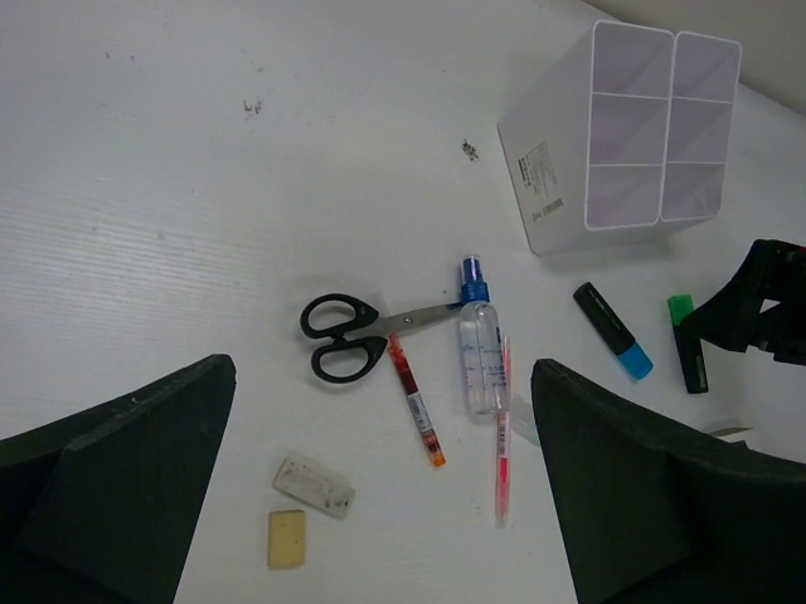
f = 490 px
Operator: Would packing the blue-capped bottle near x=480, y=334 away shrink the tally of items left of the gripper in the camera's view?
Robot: No.
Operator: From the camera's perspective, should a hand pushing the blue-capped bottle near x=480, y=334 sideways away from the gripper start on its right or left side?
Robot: Left.
